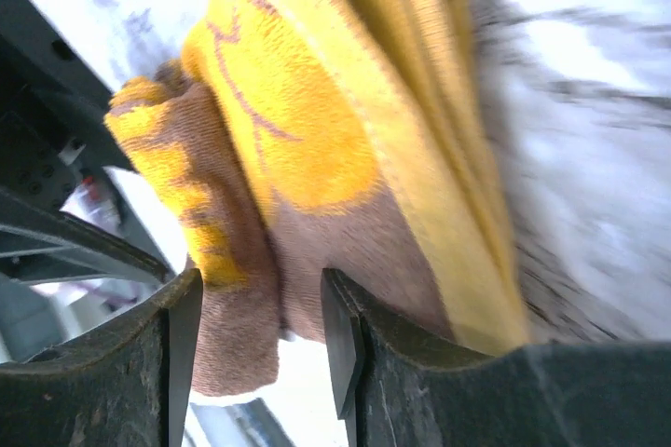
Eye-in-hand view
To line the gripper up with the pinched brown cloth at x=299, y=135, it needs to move 0.5 inches to the right.
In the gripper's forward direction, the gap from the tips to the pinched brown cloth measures 0.4 inches.
